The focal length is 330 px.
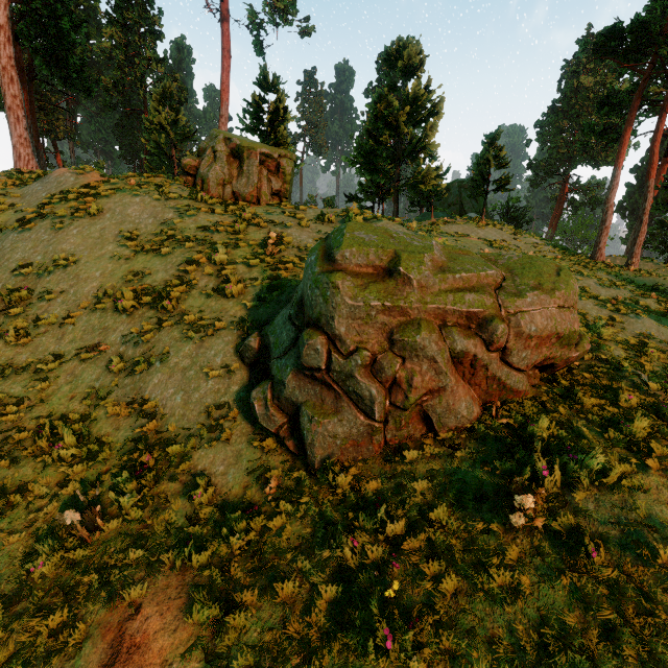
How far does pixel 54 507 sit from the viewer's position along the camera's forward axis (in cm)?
552

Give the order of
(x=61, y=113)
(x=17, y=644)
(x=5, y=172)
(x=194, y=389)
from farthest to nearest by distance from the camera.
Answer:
(x=61, y=113) > (x=5, y=172) > (x=194, y=389) > (x=17, y=644)

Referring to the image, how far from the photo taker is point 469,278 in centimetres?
555

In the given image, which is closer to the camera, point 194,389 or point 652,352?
point 194,389

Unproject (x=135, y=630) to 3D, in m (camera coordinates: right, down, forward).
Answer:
(-2.41, 3.60, 4.05)

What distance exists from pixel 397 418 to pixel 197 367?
14.4 ft

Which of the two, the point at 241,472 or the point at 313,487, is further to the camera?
the point at 241,472

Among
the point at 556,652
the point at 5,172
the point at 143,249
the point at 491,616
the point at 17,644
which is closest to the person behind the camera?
the point at 556,652

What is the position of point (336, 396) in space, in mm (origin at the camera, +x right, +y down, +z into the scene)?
(42, 989, 5316)

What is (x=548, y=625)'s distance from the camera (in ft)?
11.9

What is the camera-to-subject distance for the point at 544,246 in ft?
69.4

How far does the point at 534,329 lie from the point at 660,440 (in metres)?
2.57

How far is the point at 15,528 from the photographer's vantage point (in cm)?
530

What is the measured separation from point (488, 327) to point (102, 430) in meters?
7.33

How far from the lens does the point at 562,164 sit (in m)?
56.4

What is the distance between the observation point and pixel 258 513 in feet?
17.3

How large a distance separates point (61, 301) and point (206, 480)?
6.67 metres

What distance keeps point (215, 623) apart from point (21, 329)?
26.9 feet

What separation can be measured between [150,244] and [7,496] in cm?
692

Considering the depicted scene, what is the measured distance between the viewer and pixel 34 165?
1764 centimetres

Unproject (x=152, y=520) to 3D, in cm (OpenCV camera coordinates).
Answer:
(-282, 290, 520)

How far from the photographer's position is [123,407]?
678cm

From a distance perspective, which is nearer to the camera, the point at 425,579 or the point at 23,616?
the point at 425,579
